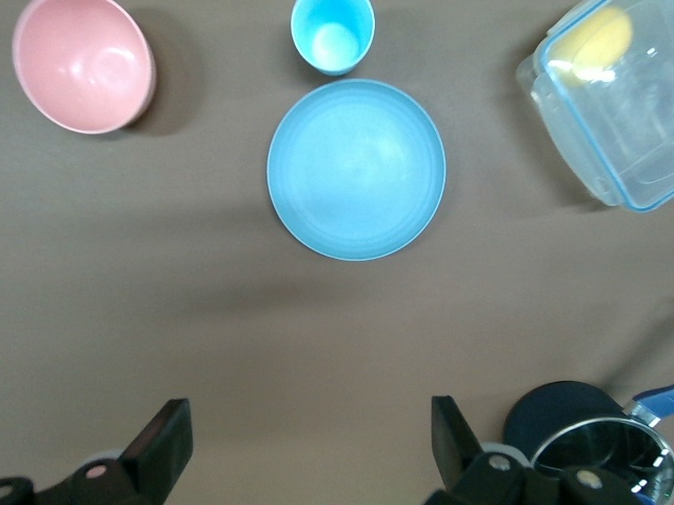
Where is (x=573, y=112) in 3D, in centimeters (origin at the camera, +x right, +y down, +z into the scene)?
(21.4, -13.0, 37.0)

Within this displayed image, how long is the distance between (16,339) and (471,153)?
0.619 meters

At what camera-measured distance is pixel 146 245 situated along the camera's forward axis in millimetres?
496

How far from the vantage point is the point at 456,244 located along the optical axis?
1.613ft

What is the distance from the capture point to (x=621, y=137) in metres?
0.387

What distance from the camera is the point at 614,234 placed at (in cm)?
48.4

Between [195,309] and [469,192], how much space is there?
36.5 centimetres

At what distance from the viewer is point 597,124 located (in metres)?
0.383

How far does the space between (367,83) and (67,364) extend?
1.703 feet

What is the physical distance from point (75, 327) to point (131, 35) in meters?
0.361

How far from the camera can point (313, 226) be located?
0.485m

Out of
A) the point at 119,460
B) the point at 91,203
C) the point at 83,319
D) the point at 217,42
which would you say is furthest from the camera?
the point at 83,319

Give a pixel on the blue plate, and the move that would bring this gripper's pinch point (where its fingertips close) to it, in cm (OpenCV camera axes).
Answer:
(357, 169), offset (3.2, -15.8, 31.0)

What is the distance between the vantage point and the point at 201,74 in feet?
1.489

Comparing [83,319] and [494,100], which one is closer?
[494,100]

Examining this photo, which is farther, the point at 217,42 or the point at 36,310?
the point at 36,310

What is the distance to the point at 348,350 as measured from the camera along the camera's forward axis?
1.714 feet

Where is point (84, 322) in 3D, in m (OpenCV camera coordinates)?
(-0.328, 0.088, 0.520)
